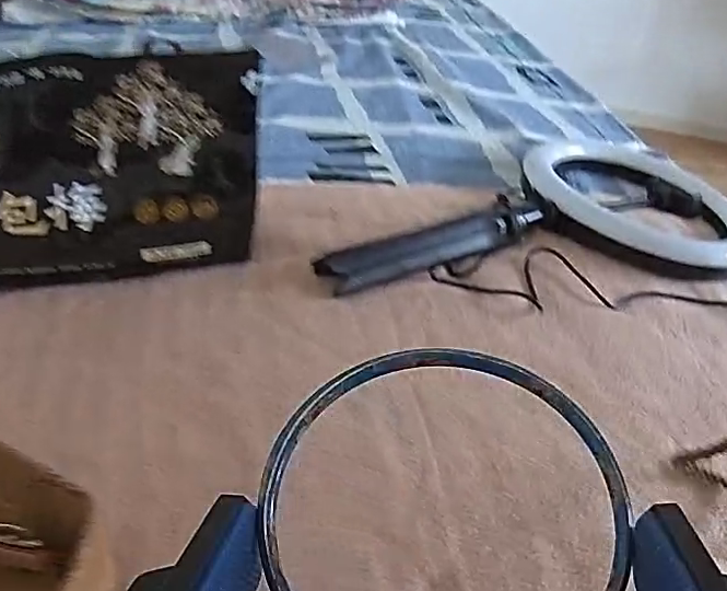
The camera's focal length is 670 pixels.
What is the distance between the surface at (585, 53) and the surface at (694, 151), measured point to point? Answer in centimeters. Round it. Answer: My estimate is 46 cm.
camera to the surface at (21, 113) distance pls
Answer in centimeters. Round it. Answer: Depth: 38 cm.
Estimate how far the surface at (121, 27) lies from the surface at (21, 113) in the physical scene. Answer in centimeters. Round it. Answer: roughly 67 cm
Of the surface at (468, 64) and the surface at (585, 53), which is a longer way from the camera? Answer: I'd go with the surface at (585, 53).
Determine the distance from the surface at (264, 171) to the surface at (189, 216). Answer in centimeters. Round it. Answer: About 19 cm apart.
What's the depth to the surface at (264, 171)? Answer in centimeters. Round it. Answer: The depth is 62 cm.
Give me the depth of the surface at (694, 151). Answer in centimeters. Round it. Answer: The surface at (694, 151) sits about 179 cm away.
